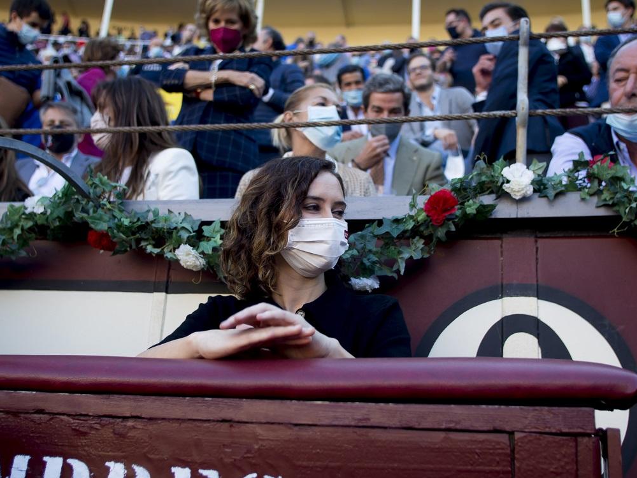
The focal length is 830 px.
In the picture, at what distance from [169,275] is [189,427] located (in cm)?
176

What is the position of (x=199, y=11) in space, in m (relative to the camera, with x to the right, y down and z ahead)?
(-0.71, -1.36, 5.00)

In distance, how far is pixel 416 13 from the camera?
18.3m

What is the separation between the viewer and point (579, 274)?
3175 mm

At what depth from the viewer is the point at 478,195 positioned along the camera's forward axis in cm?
325

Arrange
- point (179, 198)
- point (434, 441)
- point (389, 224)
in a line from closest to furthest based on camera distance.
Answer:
1. point (434, 441)
2. point (389, 224)
3. point (179, 198)

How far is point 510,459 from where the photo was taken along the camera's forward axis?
169cm

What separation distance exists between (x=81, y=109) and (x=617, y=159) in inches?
167

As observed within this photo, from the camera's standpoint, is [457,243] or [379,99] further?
[379,99]

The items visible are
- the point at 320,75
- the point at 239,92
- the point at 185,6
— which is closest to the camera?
the point at 239,92

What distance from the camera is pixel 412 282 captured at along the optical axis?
3.34 m

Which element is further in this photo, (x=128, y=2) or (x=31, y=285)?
(x=128, y=2)

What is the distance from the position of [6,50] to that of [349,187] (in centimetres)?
355

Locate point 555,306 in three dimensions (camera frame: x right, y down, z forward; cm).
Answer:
(90, 26, 316)

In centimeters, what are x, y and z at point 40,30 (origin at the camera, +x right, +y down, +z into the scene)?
(-219, -164, 660)

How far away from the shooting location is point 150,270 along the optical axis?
3620 millimetres

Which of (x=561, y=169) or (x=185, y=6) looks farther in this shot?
(x=185, y=6)

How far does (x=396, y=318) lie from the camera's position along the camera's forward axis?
281 centimetres

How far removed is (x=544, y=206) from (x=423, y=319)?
64cm

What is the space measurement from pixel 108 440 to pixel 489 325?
171 cm

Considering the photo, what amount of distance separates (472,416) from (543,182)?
1677 mm

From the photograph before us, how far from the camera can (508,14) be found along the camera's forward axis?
18.0 ft

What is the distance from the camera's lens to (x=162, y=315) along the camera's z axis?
11.6ft
